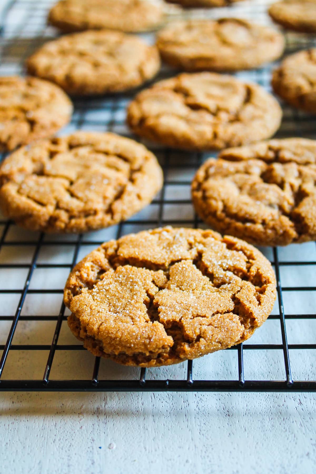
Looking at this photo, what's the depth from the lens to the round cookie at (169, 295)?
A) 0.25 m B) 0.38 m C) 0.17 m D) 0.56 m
A
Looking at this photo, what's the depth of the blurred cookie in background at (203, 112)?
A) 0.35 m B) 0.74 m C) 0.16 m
A
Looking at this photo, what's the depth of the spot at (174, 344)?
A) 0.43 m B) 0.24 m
B
